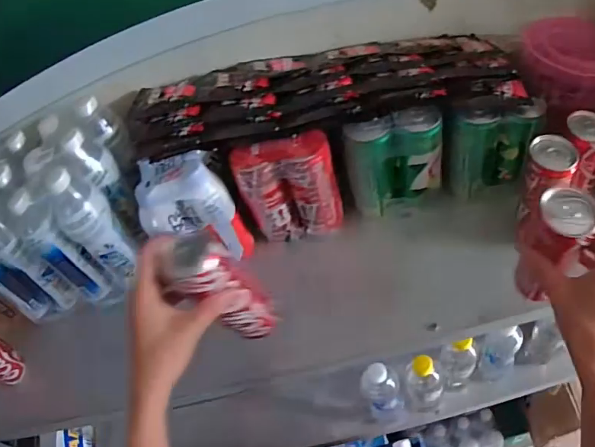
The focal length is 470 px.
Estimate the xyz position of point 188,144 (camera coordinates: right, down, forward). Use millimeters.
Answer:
(-130, -92, 531)

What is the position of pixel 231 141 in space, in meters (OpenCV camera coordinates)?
(-0.079, -0.094, 0.534)

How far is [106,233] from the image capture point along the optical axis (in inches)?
20.90

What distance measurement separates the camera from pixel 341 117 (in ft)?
1.697

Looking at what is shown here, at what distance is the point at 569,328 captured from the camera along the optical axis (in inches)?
13.47

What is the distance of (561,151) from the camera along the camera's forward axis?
43.2 centimetres

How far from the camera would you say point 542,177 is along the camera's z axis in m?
0.441

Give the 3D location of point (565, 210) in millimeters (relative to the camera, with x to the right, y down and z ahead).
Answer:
(219, -16, 344)

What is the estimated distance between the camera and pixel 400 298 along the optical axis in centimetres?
52.7

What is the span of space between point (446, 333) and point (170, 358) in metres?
0.309

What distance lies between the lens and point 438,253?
53.8 cm

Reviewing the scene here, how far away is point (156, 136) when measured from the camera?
1.778ft

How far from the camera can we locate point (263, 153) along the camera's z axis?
52.8 centimetres
